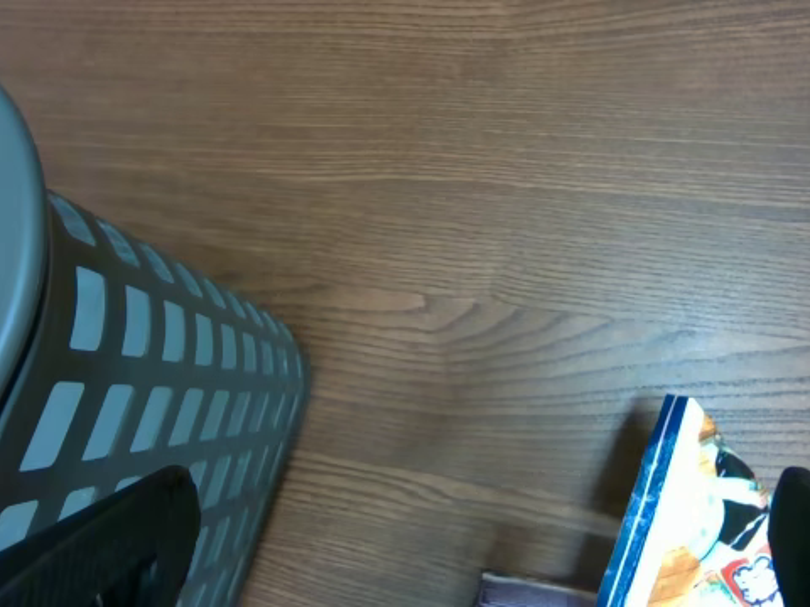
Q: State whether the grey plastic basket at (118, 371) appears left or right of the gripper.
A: left
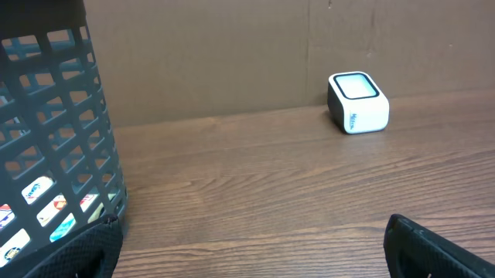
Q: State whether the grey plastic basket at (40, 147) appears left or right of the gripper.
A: left
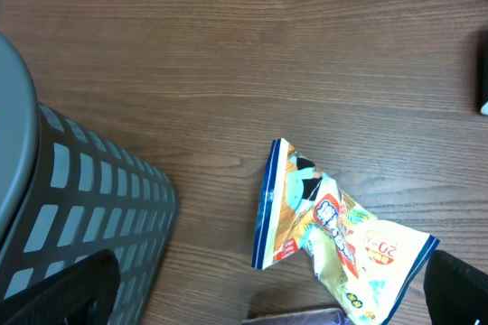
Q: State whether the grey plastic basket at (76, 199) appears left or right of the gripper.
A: left
